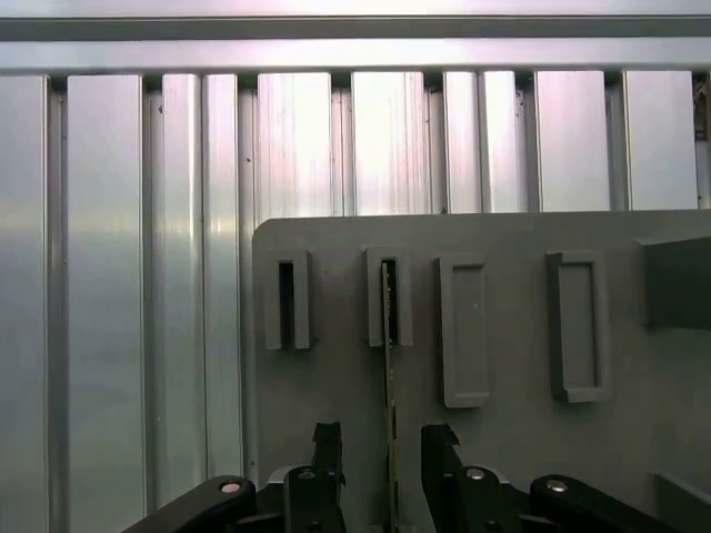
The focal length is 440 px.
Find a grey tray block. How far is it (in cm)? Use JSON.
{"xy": [678, 265], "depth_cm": 16.2}
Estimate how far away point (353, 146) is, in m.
0.188
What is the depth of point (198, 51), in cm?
18.6
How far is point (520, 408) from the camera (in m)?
0.177
